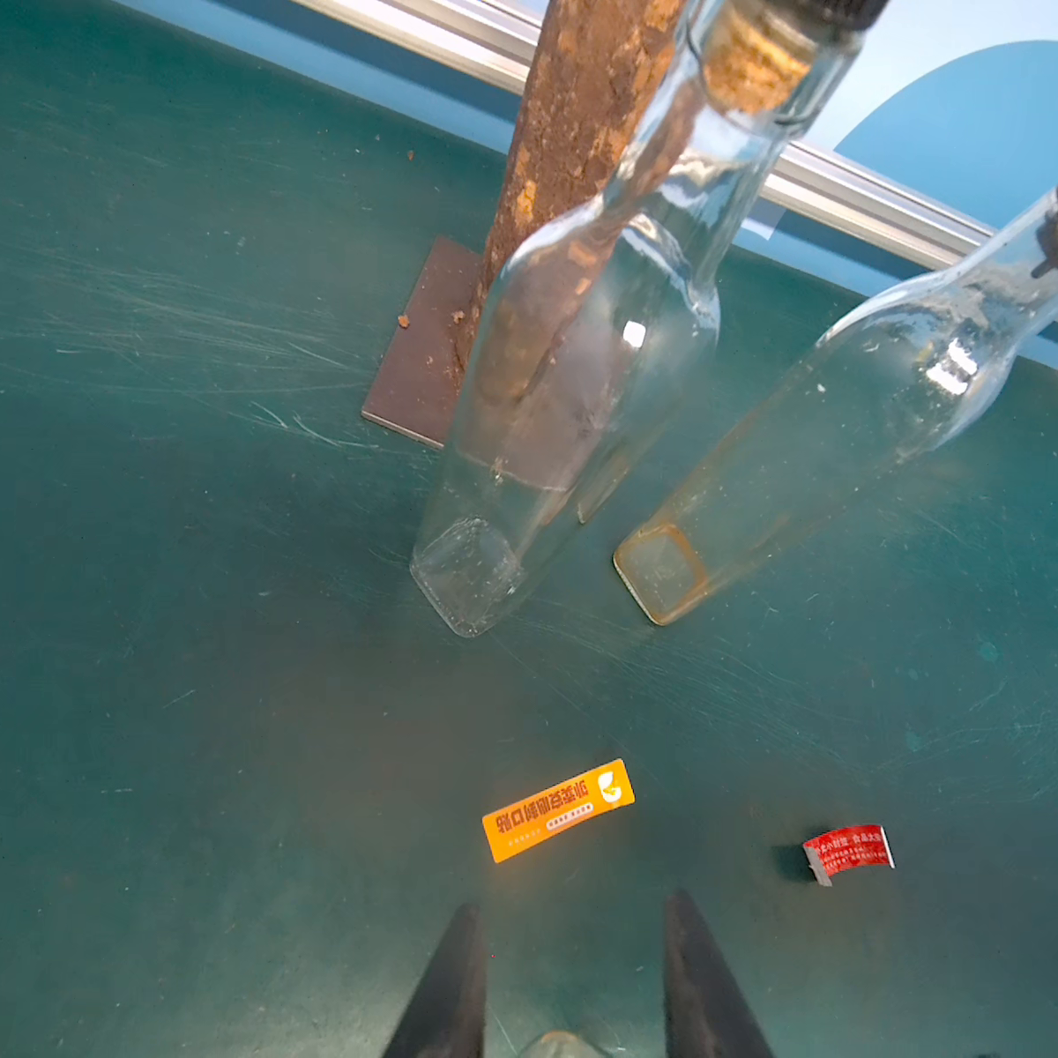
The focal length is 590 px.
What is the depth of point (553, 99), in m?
0.212
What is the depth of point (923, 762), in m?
0.385
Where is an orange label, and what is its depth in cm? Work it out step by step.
Position in the image: (524, 824)
Endpoints: (488, 840), (627, 780)
Apparent size = √((627 − 488)² + (840 − 780)²) = 151 px
Real size ≈ 7.5 cm
Distance = focal length × real size ÷ apparent size = 590 × 7.5 ÷ 151 = 29.3 cm
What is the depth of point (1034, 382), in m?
0.594
